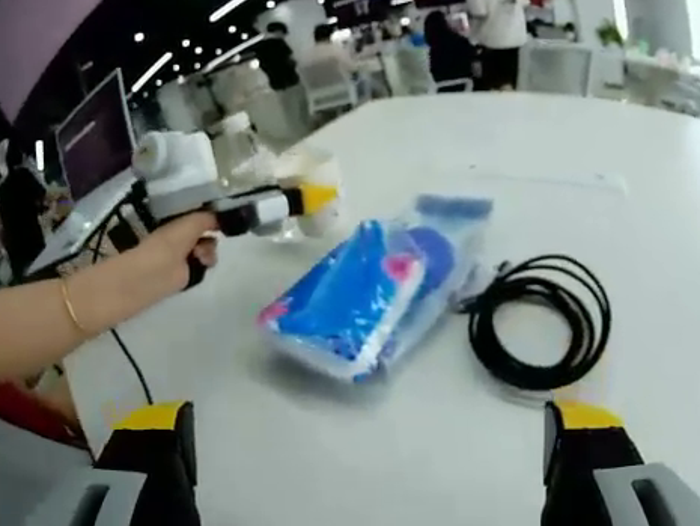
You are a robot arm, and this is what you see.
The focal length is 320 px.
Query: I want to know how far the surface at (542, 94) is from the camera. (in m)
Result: Approximately 0.703m.
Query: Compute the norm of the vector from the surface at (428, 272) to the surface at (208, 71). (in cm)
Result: Approximately 567.1cm.
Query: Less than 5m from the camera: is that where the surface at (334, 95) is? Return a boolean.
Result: True
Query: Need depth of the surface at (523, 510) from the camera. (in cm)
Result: Approximately 11.7cm.
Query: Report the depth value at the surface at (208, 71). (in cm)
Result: Approximately 426.3cm.
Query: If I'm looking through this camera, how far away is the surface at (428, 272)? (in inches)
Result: Approximately 10.8in.
